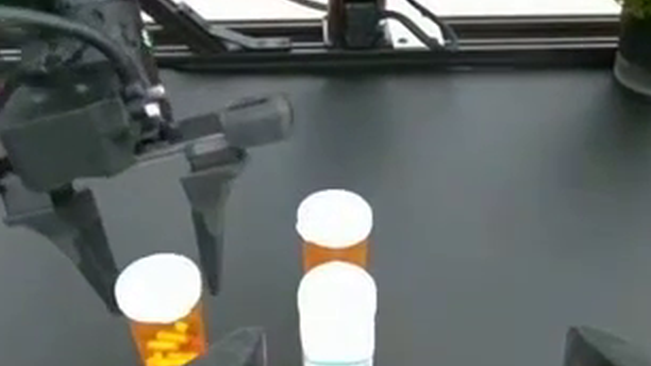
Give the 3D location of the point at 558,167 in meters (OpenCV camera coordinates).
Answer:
(0.191, -0.012, 0.559)

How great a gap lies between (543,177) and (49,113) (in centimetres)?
39.3

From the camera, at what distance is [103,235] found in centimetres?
37.8

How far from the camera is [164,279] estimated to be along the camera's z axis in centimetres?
37.7

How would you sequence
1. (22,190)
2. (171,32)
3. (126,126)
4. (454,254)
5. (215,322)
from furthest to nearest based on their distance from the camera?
(171,32) → (454,254) → (215,322) → (22,190) → (126,126)

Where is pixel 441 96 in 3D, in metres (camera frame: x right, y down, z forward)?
(0.108, -0.078, 0.640)

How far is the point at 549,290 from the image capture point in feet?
1.501

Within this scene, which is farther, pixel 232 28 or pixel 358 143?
pixel 232 28

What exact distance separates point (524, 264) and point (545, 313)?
4.4 cm

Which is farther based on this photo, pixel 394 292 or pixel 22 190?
pixel 394 292

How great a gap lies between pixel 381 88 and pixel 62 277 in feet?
1.083

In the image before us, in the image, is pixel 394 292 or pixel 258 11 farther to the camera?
pixel 258 11

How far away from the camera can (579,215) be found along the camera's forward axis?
1.685ft

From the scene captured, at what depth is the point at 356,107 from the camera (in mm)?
627

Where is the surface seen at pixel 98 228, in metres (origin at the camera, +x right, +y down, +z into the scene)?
(-0.123, 0.025, 0.377)

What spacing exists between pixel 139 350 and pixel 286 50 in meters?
0.362

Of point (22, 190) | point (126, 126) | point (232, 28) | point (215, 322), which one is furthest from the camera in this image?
point (232, 28)

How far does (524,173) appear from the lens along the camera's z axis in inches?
21.82

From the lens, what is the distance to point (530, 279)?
1.524 feet

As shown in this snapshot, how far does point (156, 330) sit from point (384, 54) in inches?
15.41

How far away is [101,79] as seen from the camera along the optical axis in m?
0.294

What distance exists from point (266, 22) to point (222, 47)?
0.231ft

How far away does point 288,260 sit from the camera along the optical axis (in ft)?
1.575
